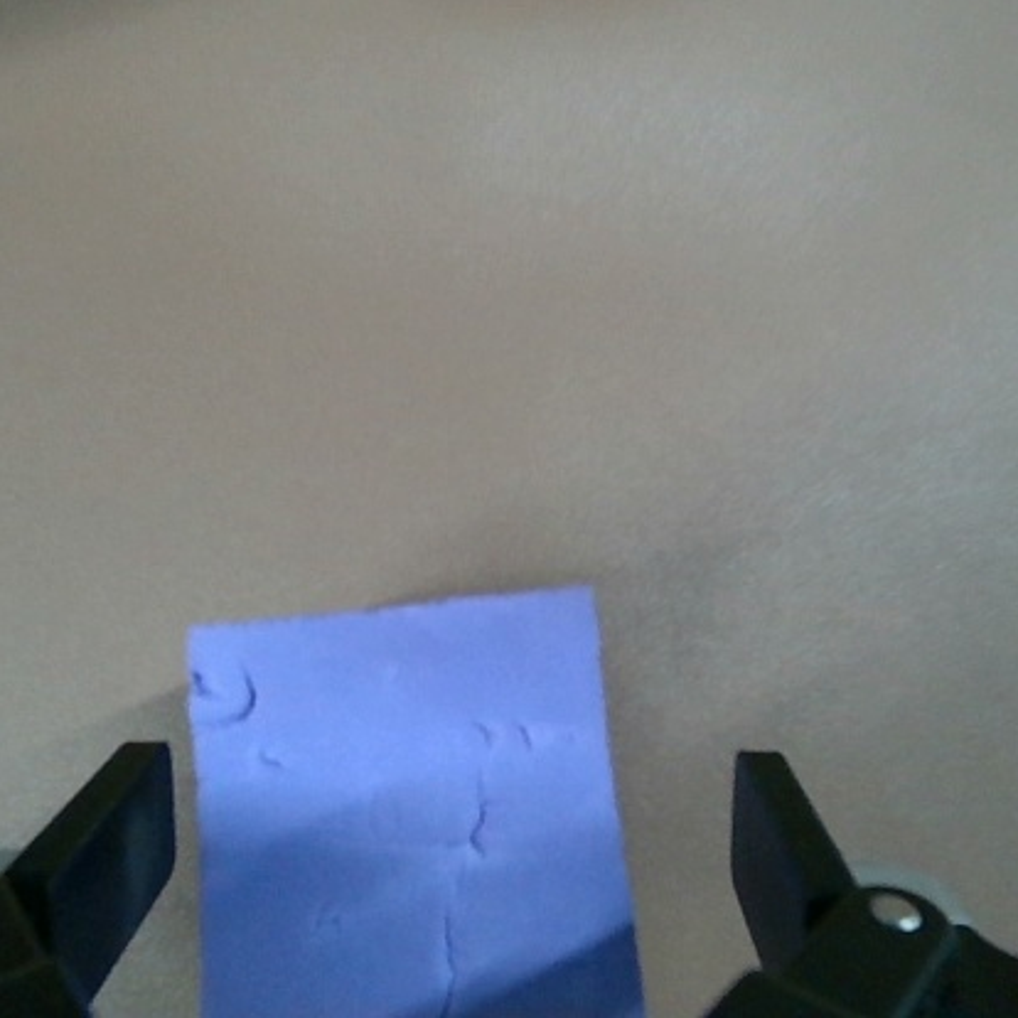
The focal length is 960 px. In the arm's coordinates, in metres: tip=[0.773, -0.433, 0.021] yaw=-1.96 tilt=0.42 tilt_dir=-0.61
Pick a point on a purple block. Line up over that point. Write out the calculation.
Purple block: pixel (411, 827)
Going straight down, the gripper lands at: (454, 798)
Offset right in the picture ≈ -0.006 m
Offset up in the picture ≈ -0.003 m
Picture right, in the arm's axes = (cos(yaw), sin(yaw)) = (cos(-1.96), sin(-1.96)) = (-0.379, -0.925)
Picture up, in the arm's axes = (-sin(yaw), cos(yaw)) = (0.925, -0.379)
Move = offset right · picture right + offset up · picture up = -0.006 · (-0.379, -0.925) + (-0.003) · (0.925, -0.379) = (-0.001, 0.007) m
New position = tip + move = (0.773, -0.433) + (-0.001, 0.007) = (0.772, -0.426) m
Distance to move = √((-0.001)² + 0.007²) = 0.007 m
Lined up before the move (within 0.02 m)? 0.007 < 0.02, so yes
